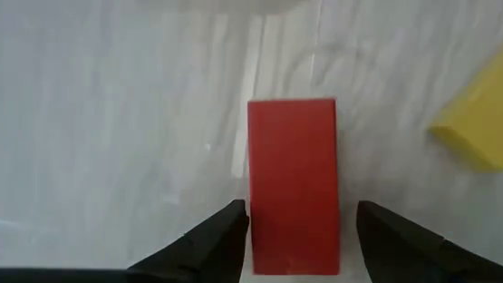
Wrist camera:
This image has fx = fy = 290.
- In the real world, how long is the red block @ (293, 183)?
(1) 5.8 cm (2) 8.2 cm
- (1) 5.8 cm
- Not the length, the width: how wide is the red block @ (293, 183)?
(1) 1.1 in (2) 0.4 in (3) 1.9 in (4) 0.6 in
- (1) 1.1 in
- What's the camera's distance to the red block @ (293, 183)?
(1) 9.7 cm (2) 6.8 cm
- (1) 9.7 cm
